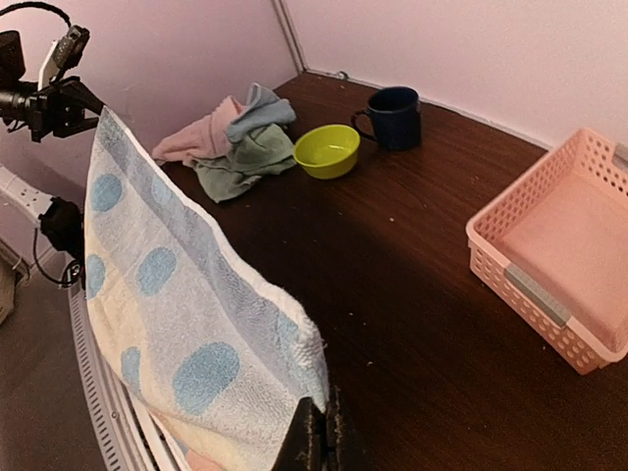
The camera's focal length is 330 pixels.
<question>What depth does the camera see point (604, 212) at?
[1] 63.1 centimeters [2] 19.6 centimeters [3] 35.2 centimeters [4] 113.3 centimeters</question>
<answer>3</answer>
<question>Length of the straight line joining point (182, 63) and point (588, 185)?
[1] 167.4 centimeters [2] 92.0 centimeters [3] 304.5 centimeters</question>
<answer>2</answer>
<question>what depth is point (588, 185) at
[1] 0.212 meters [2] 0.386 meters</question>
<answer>2</answer>
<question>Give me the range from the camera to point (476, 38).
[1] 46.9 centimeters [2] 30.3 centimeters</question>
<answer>1</answer>
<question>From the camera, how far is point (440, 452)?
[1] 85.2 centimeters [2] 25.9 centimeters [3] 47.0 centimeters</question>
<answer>2</answer>
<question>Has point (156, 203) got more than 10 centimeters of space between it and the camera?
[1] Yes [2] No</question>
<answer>1</answer>
